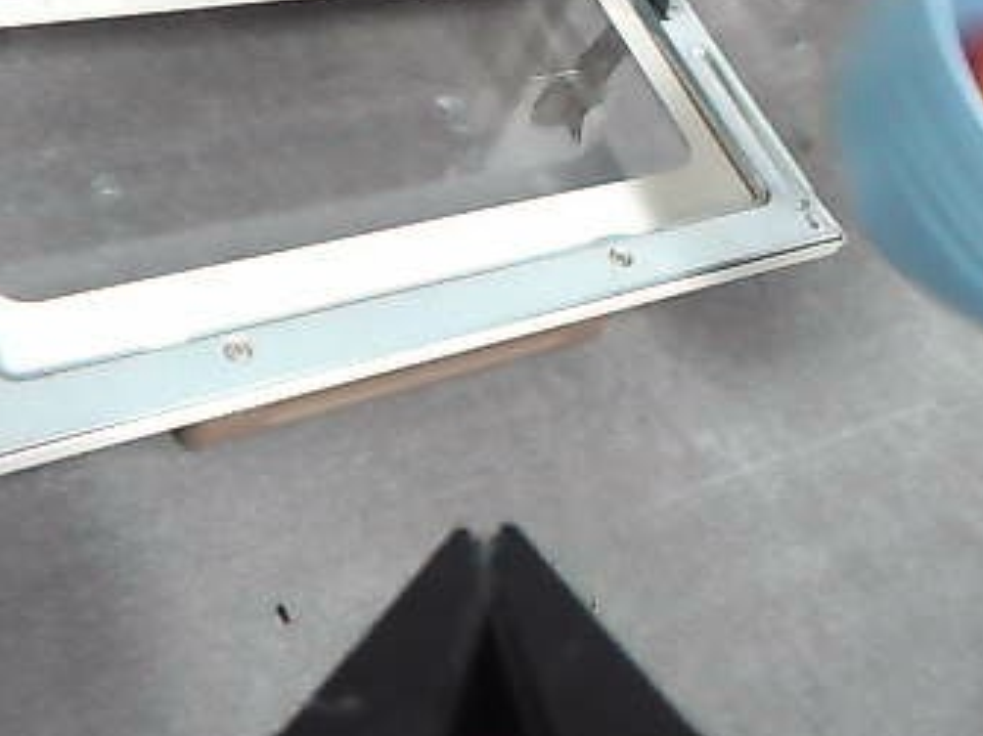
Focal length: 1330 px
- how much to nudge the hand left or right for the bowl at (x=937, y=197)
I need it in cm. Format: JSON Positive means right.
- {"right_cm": 11.1}
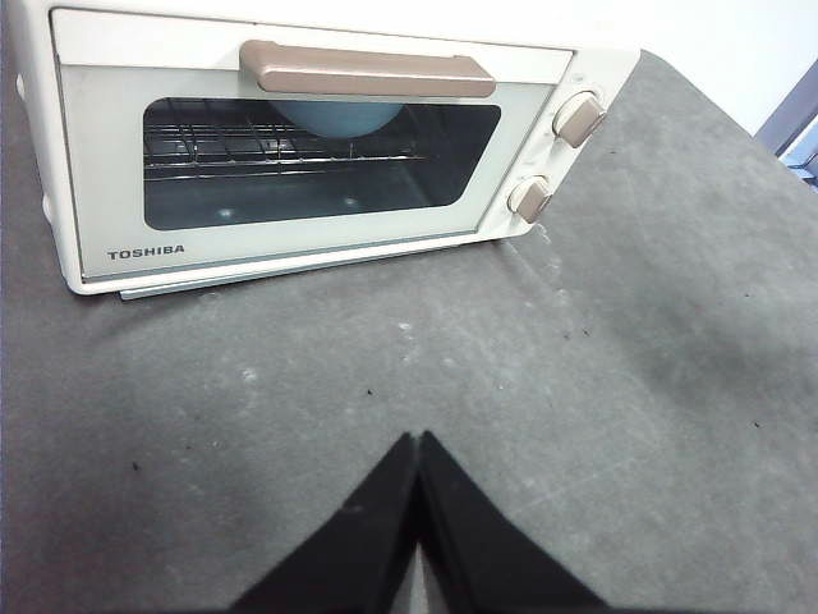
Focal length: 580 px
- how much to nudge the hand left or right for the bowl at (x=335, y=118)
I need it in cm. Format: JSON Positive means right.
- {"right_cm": -4.9}
